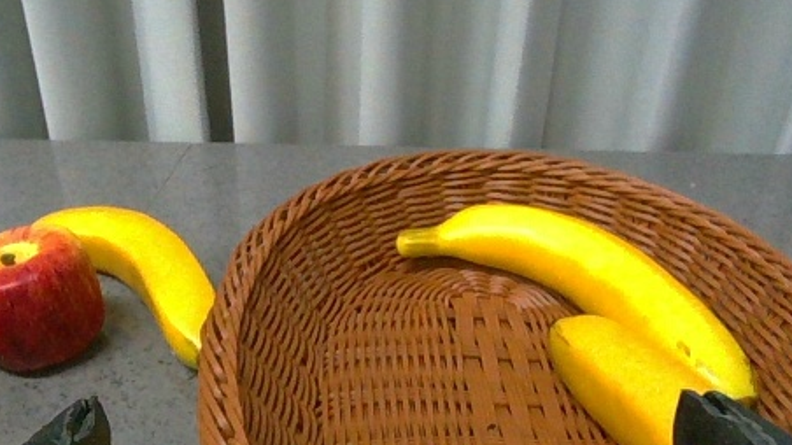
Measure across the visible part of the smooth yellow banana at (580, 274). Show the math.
Actual span ≈ 15.4 cm
Edges: (449, 218), (736, 341)
Span in the image = √((736 - 449)² + (341 - 218)²) = 312 px
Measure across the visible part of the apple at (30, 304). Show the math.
Actual span ≈ 7.4 cm
Edges: (6, 230), (51, 365)
Span in the image = √((51 - 6)² + (365 - 230)²) = 142 px
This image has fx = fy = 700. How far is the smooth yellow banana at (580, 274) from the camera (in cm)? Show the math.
Depth = focal length · actual span / span in the image = 700 · 15.4 / 312 = 34.6 cm
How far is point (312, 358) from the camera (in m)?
0.330
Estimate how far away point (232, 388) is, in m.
0.241
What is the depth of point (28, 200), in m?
0.526
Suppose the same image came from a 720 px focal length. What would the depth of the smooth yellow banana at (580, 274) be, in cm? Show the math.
Depth = focal length · actual span / span in the image = 720 · 15.4 / 312 = 35.5 cm
